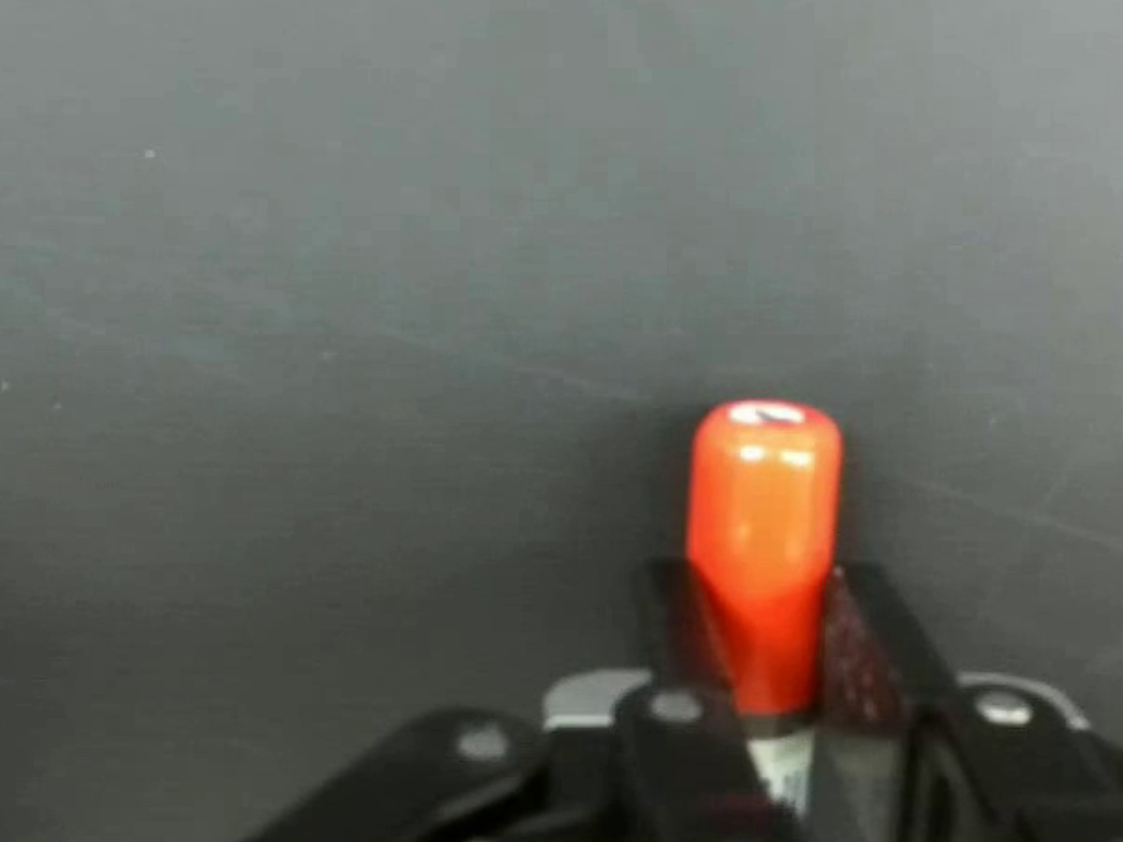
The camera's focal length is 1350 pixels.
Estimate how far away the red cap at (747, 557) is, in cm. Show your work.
Physical size: about 1.8 cm
Endpoints: (686, 553), (833, 564)
Size in the image = sqrt((833 - 686)^2 + (564 - 553)^2) = 147 px
Depth = focal length * physical size / size in the image = 1350 * 1.8 / 147 = 16.5 cm
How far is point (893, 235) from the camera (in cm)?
16.8
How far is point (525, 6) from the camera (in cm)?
16.1
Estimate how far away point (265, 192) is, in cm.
16.8
